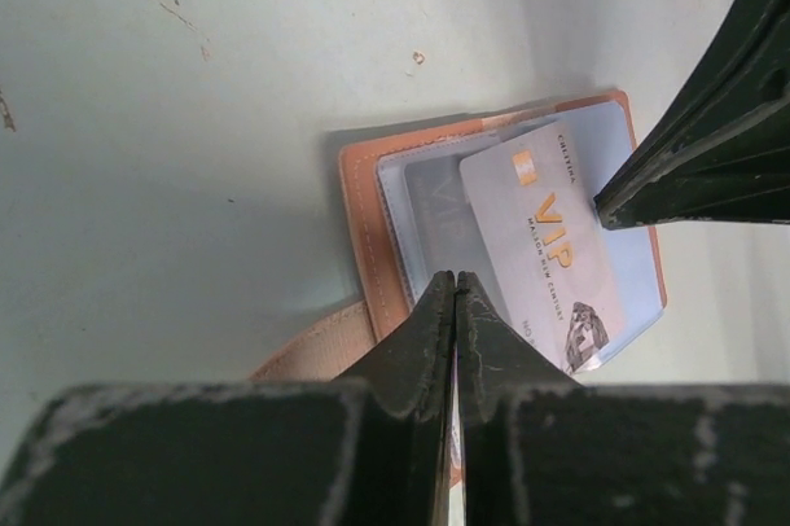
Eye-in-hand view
Q: How long is the card near (529, 196), measured along its longest visible side?
A. 0.09 metres
B. 0.02 metres
C. 0.05 metres
A: A. 0.09 metres
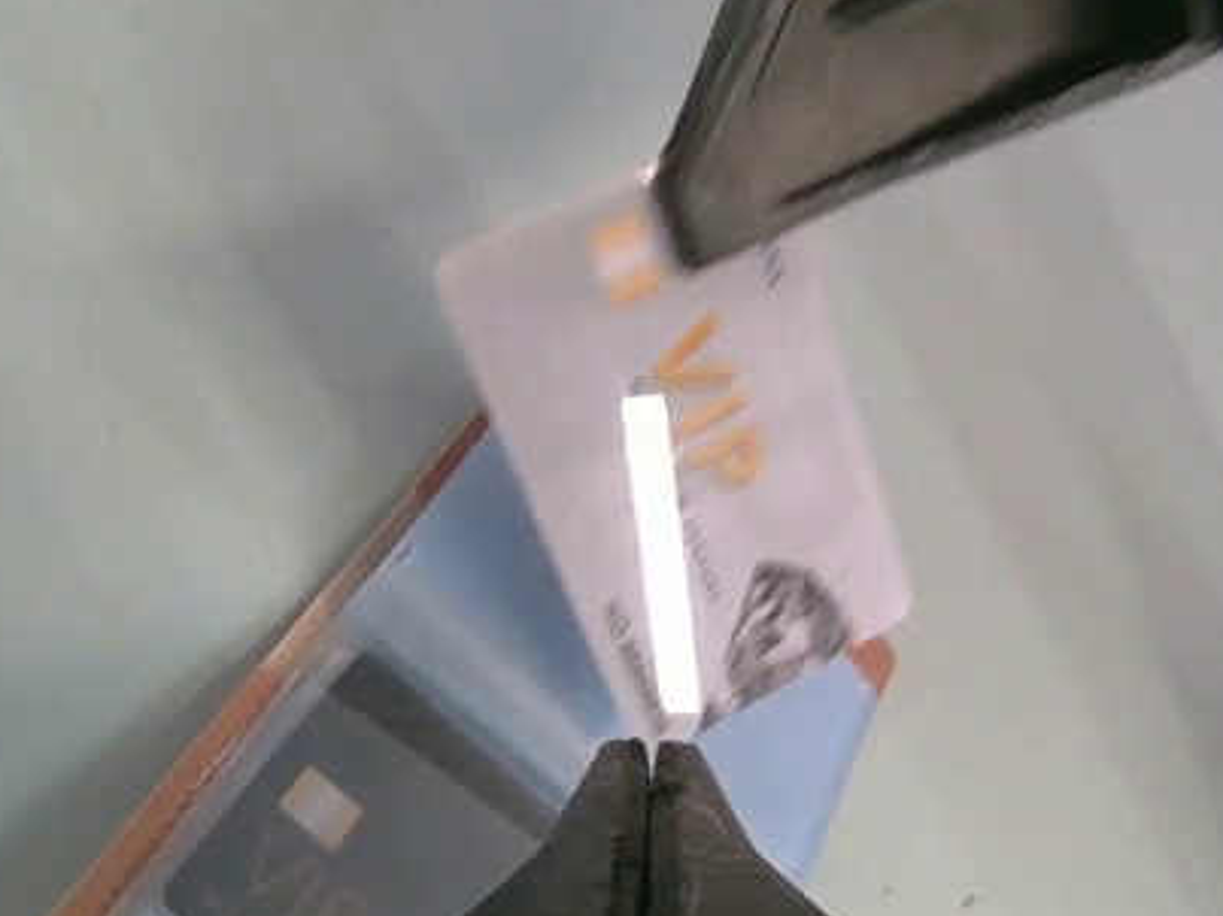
Q: How long is the white card near (663, 371), measured along its longest visible side?
A. 0.05 metres
B. 0.08 metres
A: B. 0.08 metres
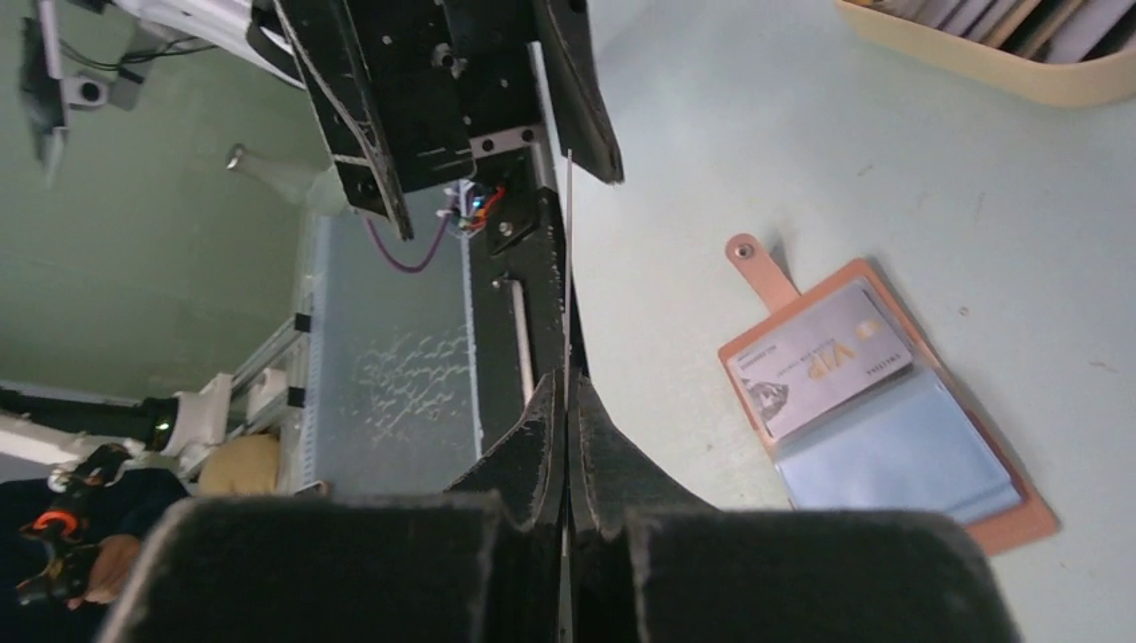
Q: How long is the thin credit card near (833, 351), measured along its longest visible side?
A. 0.09 metres
B. 0.56 metres
C. 0.16 metres
D. 0.31 metres
A: A. 0.09 metres
